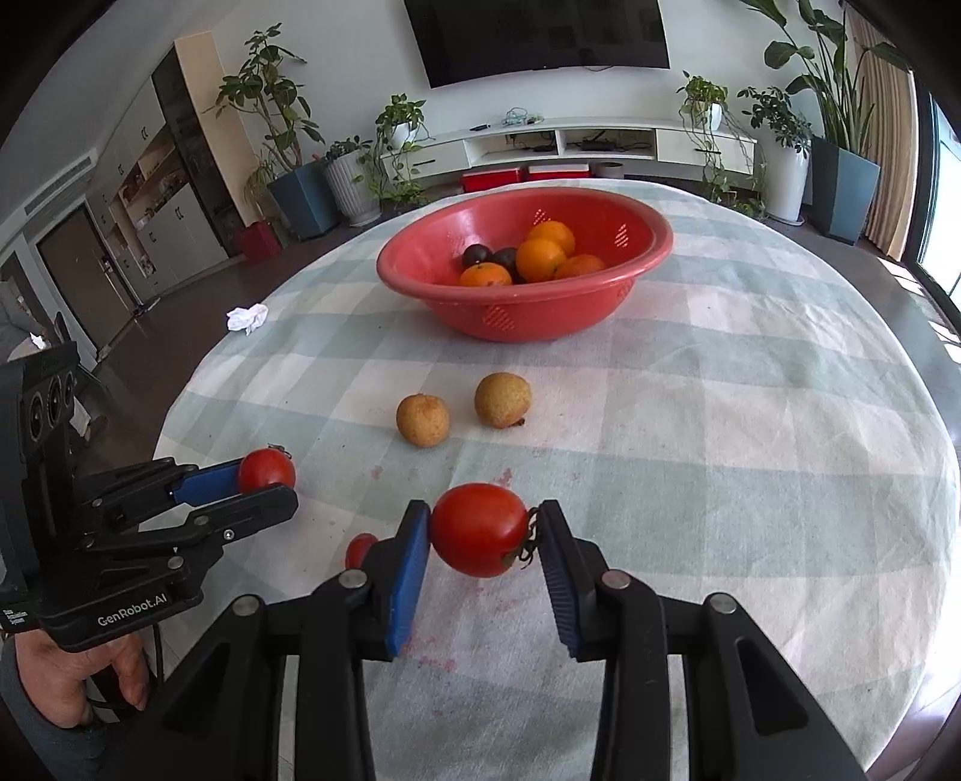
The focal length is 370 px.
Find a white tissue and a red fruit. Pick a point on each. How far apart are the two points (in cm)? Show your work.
White tissue: at (251, 318), depth ≈ 32.8 cm
Red fruit: at (478, 521), depth ≈ 11.0 cm
Difference across the image ≈ 28.1 cm
Depth difference = 32.8 − 11.0 = 21.8 cm
Total distance = √(difference across the image² + depth difference²) = √(28.1² + 21.8²) = 35.6 cm
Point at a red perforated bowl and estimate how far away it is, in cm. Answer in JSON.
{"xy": [418, 264], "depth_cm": 25.2}
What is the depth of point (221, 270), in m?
2.694
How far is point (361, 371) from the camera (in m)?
0.244
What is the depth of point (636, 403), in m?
0.178
